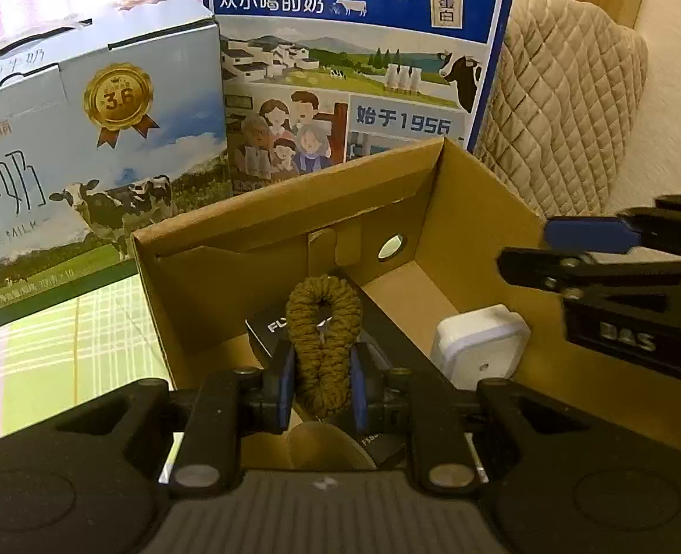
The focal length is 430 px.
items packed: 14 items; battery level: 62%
> The green checked tablecloth at pixel (65, 342) — depth? Reply in plain English.
Relative to the camera, the green checked tablecloth at pixel (65, 342) sits at a depth of 11.8 inches.
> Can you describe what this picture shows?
A black gripper holds a brown braided loop over an open cardboard box with a black box and a white rounded square case inside, with milk packaging and a quilted beige surface behind.
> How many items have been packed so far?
14 items
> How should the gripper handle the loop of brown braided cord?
Pinch it gently from both sides and lift it straight up so it clears the walls of the box.
> What's the depth to the open cardboard box at pixel (484, 202)? Reply in plain English.
The open cardboard box at pixel (484, 202) has a depth from the camera of 10.7 inches.
> Say the depth of the white square case at pixel (481, 348). Reply in plain English.
As far as I can tell, the white square case at pixel (481, 348) is 10.6 inches from the camera.
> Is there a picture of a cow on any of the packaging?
Yes, there are cows printed on the milk packaging behind the open box.
> How far is the point at (674, 365) located from the green checked tablecloth at pixel (65, 342)? Reply in plain English.
Straight-line distance, the point at (674, 365) to the green checked tablecloth at pixel (65, 342): 15.0 inches.
